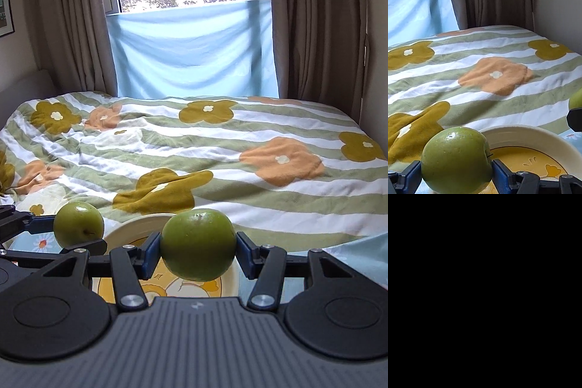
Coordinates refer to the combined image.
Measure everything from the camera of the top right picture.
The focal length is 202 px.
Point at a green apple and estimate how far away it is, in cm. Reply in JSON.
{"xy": [457, 161], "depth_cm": 12.0}
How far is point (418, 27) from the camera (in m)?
1.310
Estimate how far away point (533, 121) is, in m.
0.562
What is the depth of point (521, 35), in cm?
104.6
